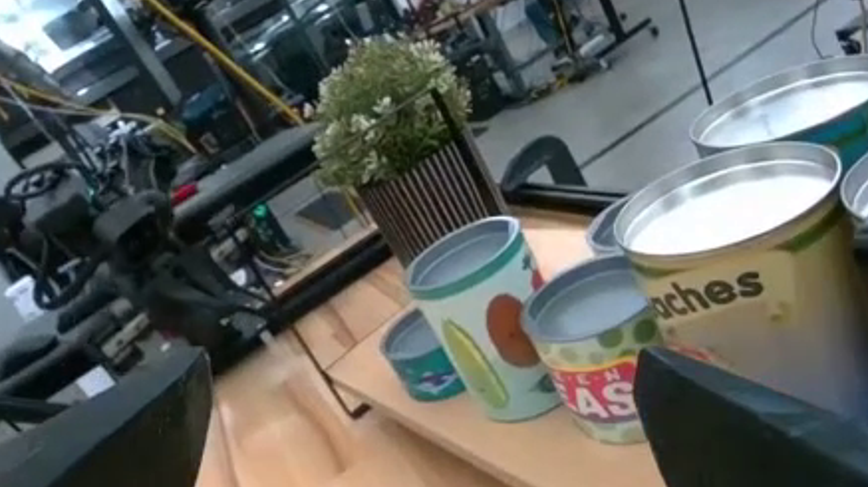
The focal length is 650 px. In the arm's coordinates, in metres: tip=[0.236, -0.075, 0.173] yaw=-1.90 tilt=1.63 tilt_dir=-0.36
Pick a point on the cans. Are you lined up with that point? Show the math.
Cans: at (590, 360)
Going straight down, the gripper lands: below the picture
Offset right in the picture ≈ 0.036 m
Offset up in the picture ≈ 0.141 m
Picture right, in the arm's axes = (cos(yaw), sin(yaw)) = (cos(-1.90), sin(-1.90)) = (-0.323, -0.946)
Picture up, in the arm's axes = (-sin(yaw), cos(yaw)) = (0.946, -0.323)
Move = offset right × picture right + offset up × picture up = 0.036 × (-0.323, -0.946) + 0.141 × (0.946, -0.323) = (0.122, -0.080) m
Target = tip + move = (0.236, -0.075) + (0.122, -0.080) = (0.358, -0.155) m
Distance to move = √(0.122² + (-0.080)²) = 0.146 m
Lined up (within 0.02 m)? 0.146 ≥ 0.02, so no
